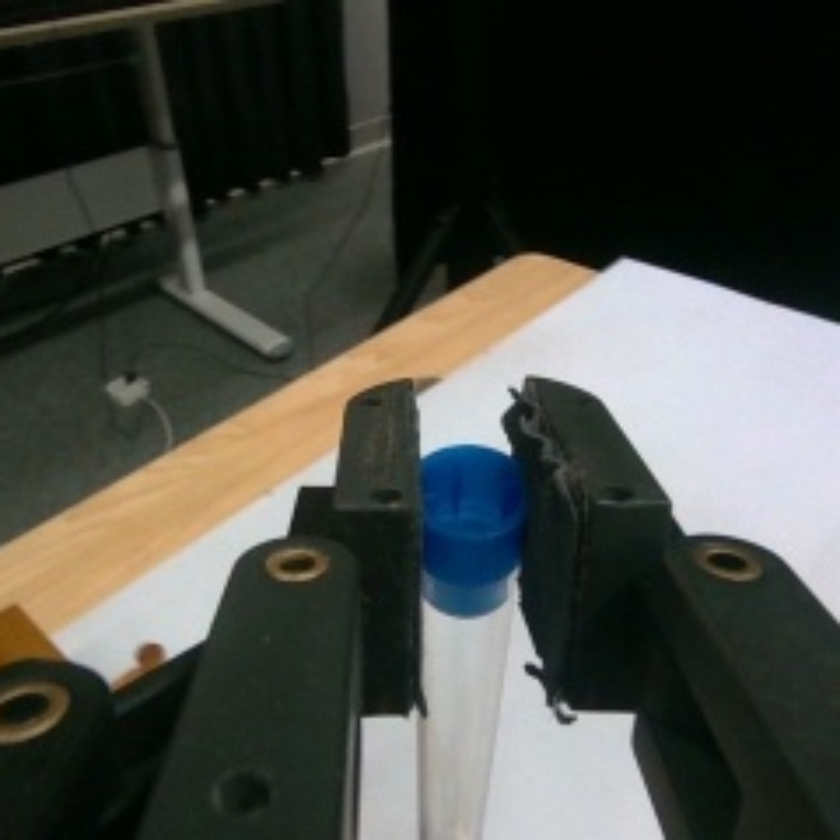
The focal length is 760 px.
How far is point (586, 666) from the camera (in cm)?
7.8
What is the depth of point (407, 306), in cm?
162.9
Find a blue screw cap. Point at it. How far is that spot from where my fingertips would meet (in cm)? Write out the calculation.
Where the fingertips would meet: pixel (460, 471), depth ≈ 11.4 cm
Blue screw cap: pixel (477, 509), depth ≈ 9.2 cm
Forward = object depth − fingertip depth = 9.2 − 11.4 = -2.2 cm
Right of the fingertips ≈ 0.0 cm
Down from the fingertips ≈ 0.3 cm
Total distance = √(forward² + right² + down²) = √((-2.2)² + 0.0² + 0.3²) = 2.2 cm
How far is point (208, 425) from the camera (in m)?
1.500
